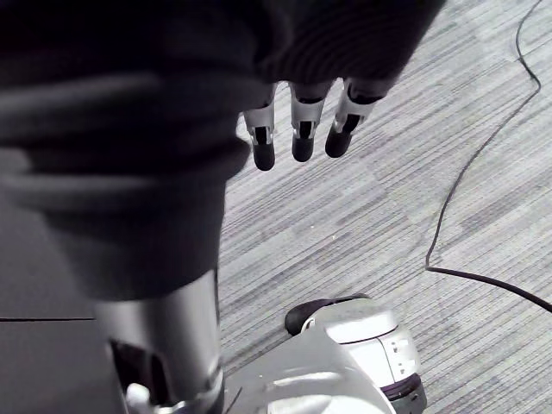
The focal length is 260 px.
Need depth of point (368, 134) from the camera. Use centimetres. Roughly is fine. 74 centimetres
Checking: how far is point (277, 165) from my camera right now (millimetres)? 764 millimetres
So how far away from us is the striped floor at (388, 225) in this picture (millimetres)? 648 millimetres
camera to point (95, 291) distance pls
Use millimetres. 71 millimetres
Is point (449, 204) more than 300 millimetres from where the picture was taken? yes
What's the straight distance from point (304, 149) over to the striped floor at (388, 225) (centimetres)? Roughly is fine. 55 centimetres
